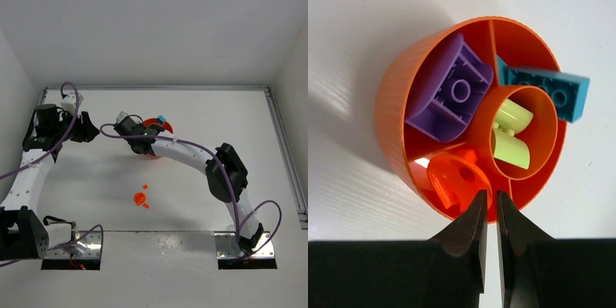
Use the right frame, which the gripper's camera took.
1. What is the lateral distance, with direction, from the gripper tips to the dish at pixel <396, 109>? Report lengths in centimeters. No need to be exact. Return JSON. Count right as positive.
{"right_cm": -5}
2. how far forward must the claw go to be level with the dish at pixel <396, 109>
Report lengths in centimeters. No need to be exact. Return JSON.
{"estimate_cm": 4}
